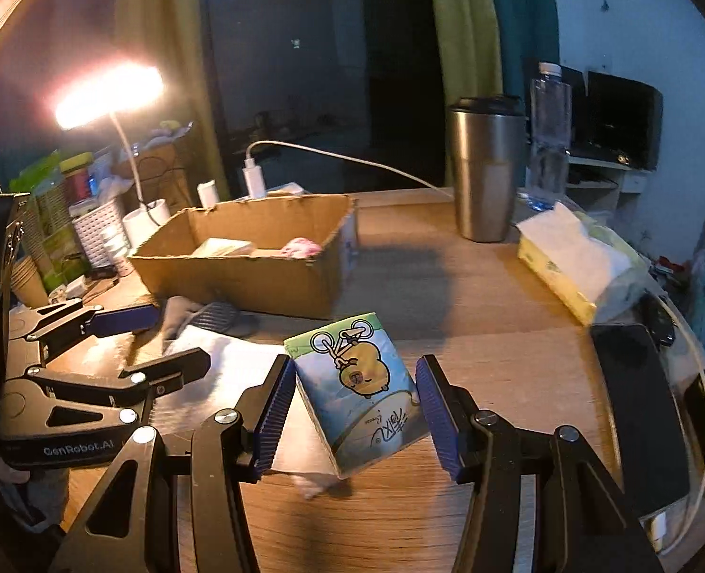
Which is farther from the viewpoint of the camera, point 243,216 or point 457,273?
point 243,216

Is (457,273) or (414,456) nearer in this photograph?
(414,456)

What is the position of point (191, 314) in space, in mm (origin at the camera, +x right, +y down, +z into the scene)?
(-145, 25, 236)

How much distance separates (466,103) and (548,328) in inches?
9.04

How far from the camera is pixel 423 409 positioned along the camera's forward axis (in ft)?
0.347

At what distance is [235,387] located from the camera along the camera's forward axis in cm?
19.2

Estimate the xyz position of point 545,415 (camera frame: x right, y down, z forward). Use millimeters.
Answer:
(125, 84, 146)

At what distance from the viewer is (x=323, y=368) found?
0.383 feet

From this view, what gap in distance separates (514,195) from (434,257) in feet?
0.387

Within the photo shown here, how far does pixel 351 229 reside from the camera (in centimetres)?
27.8

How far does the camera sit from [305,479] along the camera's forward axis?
0.465ft

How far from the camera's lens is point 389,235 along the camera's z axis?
1.185 feet

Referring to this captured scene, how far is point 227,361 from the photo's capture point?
208mm

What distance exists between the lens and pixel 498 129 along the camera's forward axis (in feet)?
0.758

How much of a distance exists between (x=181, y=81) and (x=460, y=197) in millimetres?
611

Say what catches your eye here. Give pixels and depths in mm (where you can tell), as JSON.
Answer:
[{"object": "yellow tissue box", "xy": [572, 263], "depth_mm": 191}, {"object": "steel tumbler", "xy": [485, 173], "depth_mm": 267}, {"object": "clear bottle", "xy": [549, 134]}, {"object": "dark phone", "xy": [630, 401]}, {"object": "lit desk lamp", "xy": [107, 97]}, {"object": "small tissue pack", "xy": [359, 392], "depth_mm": 112}]

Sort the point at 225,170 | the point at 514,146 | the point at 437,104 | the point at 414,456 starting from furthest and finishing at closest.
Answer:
the point at 437,104, the point at 225,170, the point at 514,146, the point at 414,456

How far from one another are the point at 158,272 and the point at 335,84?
74.1cm
